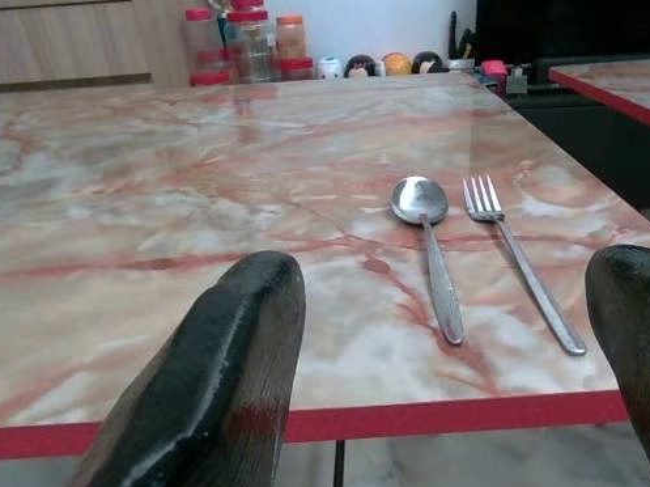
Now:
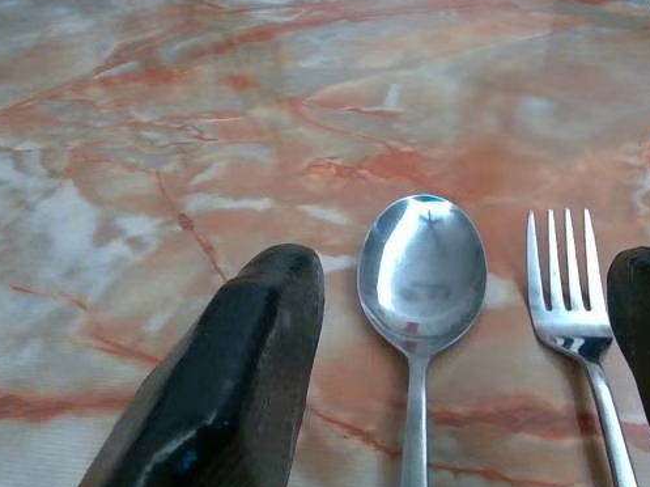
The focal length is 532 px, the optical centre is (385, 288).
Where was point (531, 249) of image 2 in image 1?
[466, 196]
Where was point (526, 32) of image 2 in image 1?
[451, 130]
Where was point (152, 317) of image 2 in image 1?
[297, 230]
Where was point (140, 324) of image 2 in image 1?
[292, 232]
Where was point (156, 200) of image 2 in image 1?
[274, 199]
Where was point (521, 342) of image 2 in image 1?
[465, 221]
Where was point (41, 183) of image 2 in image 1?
[206, 199]
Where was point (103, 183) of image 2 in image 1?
[242, 197]
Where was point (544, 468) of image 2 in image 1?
[480, 246]
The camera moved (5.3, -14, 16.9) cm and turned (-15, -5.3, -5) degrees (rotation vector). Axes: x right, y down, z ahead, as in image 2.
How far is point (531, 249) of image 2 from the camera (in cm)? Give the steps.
In image 1: (466, 196)
Lens distortion: small
Without the rotation = (466, 196) rotated by (15, 5.3, 5) degrees = (542, 49)
Shift in y = 49 - 249 = -200 px
Pixels from centre = 49 - 288 = -239 px
Depth = (focal length * move down - pixels from centre * move ahead) / shift = (532 * (-14) - (-239) * 16.9) / (-200) = (-7448 - (-4039.1)) / (-200) = -3408.9 / (-200) = 17.0 cm
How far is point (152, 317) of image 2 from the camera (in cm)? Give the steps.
In image 1: (297, 230)
Lens distortion: small
Without the rotation = (297, 230) rotated by (15, 5.3, 5) degrees = (355, 77)
Shift in y = 77 - 317 = -240 px
Pixels from centre = 77 - 288 = -211 px
Depth = (focal length * move down - pixels from centre * move ahead) / shift = (532 * (-14) - (-211) * 16.9) / (-240) = (-7448 - (-3565.9)) / (-240) = -3882.1 / (-240) = 16.2 cm
